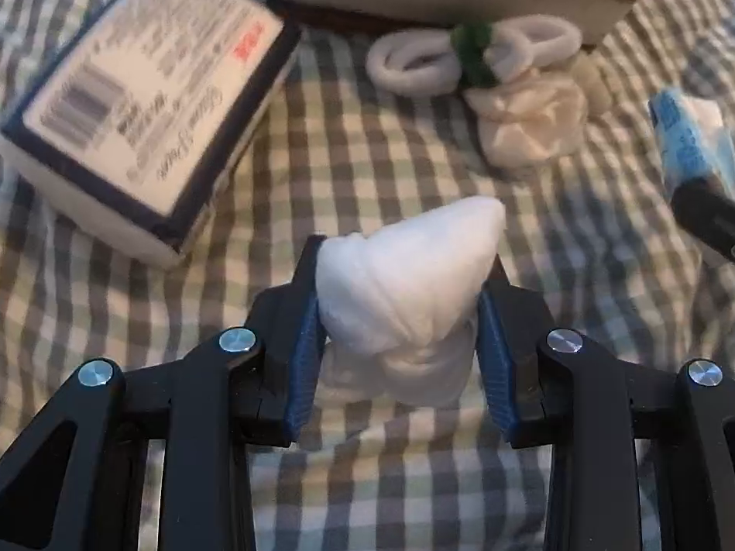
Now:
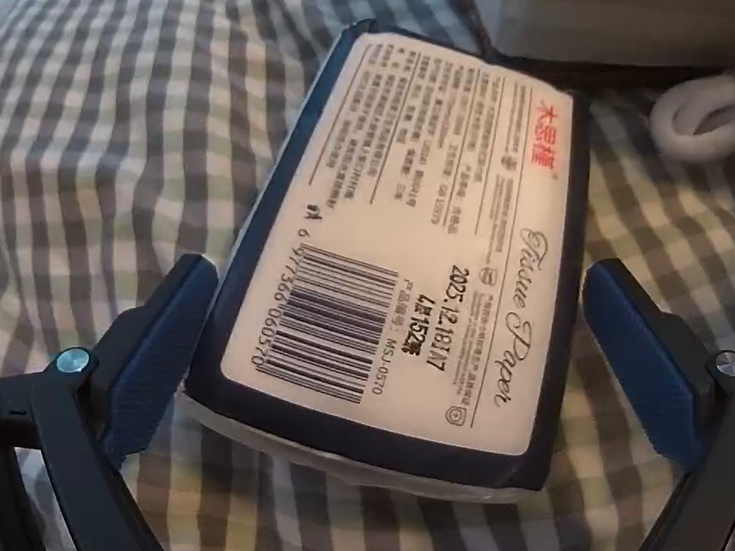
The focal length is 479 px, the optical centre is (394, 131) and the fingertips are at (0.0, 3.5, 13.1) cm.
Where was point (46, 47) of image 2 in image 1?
out of view
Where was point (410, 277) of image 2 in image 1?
[133, 92]
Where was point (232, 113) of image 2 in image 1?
[86, 13]
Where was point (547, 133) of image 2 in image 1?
[250, 39]
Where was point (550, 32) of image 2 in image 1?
out of view
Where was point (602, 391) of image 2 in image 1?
[262, 229]
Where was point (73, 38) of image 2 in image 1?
out of view
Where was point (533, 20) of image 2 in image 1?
out of view
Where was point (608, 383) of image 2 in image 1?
[267, 225]
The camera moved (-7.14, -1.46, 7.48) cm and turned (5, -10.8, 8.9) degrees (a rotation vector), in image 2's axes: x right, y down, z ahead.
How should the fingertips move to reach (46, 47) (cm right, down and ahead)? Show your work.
Same point in image 1: out of view, so can't triangulate
Depth by eye ≈ 19.8 cm
Right of the camera ≈ -18.1 cm
Down from the camera ≈ -4.4 cm
Offset = (right, down, depth) - fingertips = (-18.1, -4.4, 19.8) - (0.0, 3.5, 13.1) = (-18.1, -7.9, 6.7) cm
Is that point where the fingertips would close? no
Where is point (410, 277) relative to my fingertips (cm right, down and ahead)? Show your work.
Same point in image 1: (133, 92)
Lens distortion: too large to triangulate
Depth by eye ≈ 9.7 cm
Right of the camera = (x - centre x) · depth / focal length = (410 - 394) · 9.7 / 479 = 0.3 cm
Down from the camera = (y - centre y) · depth / focal length = (277 - 131) · 9.7 / 479 = 3.0 cm
Offset = (right, down, depth) - fingertips = (0.3, 3.0, 9.7) - (0.0, 3.5, 13.1) = (0.3, -0.5, -3.4) cm
Is that point where the fingertips would close? maybe
